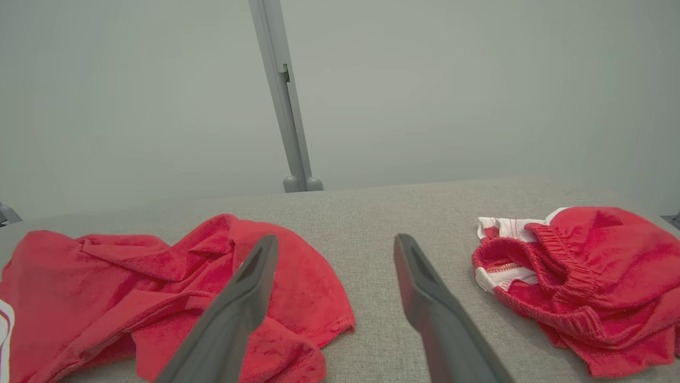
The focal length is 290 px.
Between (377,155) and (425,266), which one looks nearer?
(425,266)

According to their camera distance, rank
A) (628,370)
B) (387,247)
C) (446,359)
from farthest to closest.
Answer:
(387,247) > (628,370) > (446,359)

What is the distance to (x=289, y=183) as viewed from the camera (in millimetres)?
771

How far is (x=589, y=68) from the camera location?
0.58 metres

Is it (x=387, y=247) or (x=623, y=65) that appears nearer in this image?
(x=387, y=247)

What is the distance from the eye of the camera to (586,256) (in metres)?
0.22

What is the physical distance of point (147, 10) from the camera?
589mm

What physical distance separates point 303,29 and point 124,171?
0.62m

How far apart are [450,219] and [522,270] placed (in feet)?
0.34

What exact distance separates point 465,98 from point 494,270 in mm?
480

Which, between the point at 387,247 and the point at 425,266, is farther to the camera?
the point at 387,247

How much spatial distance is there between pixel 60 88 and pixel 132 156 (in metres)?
0.22

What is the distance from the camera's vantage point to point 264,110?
2.231 ft

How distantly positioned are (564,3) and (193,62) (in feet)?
2.39

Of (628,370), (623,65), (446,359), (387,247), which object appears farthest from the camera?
(623,65)

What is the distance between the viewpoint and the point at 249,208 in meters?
0.41

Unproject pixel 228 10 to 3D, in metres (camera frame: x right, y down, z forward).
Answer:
(-0.223, -0.357, 0.584)

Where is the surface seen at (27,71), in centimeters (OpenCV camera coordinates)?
(-75.6, -29.3, 65.5)

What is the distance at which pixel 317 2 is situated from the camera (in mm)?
560

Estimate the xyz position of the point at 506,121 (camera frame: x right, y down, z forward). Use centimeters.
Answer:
(35.6, -15.0, 64.2)

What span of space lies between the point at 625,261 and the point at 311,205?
1.030 feet

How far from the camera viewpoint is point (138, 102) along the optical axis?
2.248 ft

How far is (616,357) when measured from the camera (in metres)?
0.17
